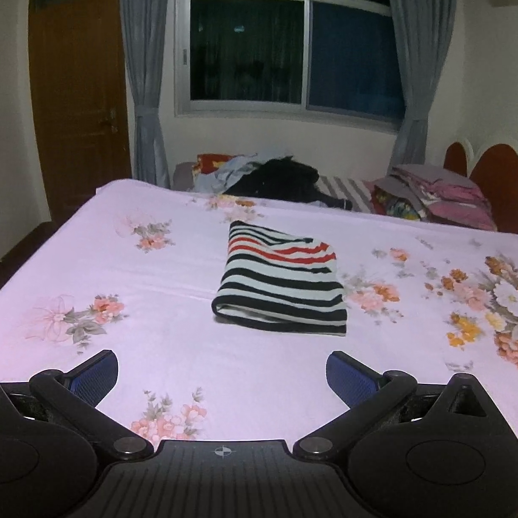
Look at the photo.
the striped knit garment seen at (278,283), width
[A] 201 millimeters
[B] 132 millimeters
A
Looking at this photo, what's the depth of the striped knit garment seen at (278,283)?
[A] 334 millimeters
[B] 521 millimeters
B
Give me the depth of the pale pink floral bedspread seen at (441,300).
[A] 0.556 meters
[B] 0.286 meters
A
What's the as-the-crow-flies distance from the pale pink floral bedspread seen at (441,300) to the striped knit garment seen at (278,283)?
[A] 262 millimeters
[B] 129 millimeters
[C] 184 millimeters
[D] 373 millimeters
D
